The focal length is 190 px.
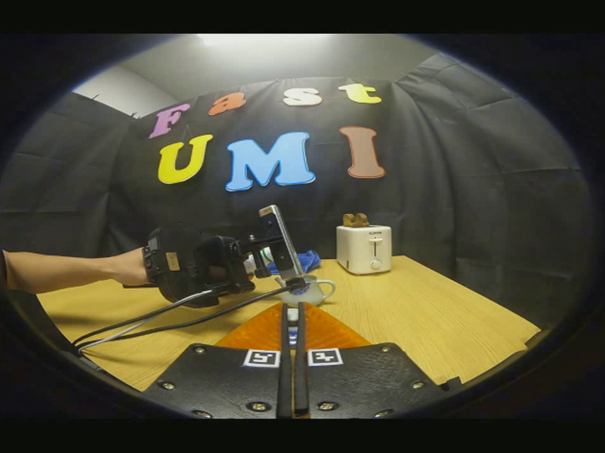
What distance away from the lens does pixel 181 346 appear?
0.540 feet

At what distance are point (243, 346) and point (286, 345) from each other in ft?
0.071

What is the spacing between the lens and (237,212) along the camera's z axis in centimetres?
74.3

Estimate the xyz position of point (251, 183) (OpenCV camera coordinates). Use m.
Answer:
(-0.201, -0.200, 0.731)

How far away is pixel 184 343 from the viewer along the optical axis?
0.573ft

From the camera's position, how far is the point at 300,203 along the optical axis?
73.1 cm

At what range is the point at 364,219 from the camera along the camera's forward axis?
588 mm

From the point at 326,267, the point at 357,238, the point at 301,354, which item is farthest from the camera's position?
the point at 326,267

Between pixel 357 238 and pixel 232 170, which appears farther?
pixel 232 170

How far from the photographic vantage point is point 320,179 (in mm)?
722

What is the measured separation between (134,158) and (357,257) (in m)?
1.259

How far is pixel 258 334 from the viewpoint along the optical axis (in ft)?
0.281

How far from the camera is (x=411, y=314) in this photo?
25.5 centimetres

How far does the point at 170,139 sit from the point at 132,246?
715mm

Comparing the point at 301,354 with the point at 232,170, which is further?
the point at 232,170

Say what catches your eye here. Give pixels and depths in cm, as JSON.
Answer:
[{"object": "teapot lid", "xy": [291, 313], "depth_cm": 11.7}]

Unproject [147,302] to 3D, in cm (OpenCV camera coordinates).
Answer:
(-35.6, 19.7, 29.2)

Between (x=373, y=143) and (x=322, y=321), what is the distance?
2.698ft
